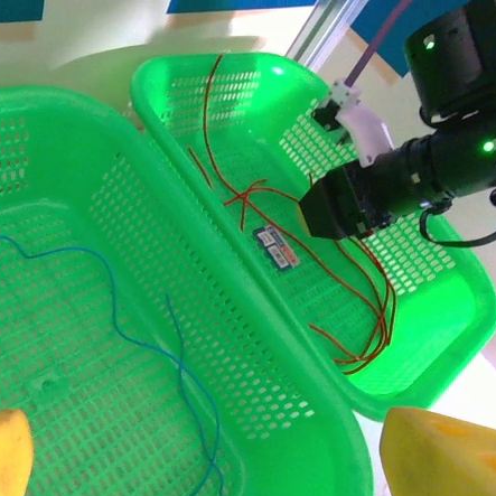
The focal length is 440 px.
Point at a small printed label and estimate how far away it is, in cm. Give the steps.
Location: (283, 256)
Edge pixels: (262, 228), (291, 267)
Size in pixels = √((291 - 262)² + (267 - 228)²) = 49 px
True size ≈ 5.3 cm
Distance = focal length × true size / size in pixels = 440 × 5.3 / 49 = 47.6 cm
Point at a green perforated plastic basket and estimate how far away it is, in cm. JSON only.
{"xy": [263, 133], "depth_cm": 55.7}
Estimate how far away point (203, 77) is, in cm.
45.4
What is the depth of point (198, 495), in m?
0.32
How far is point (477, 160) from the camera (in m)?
0.31
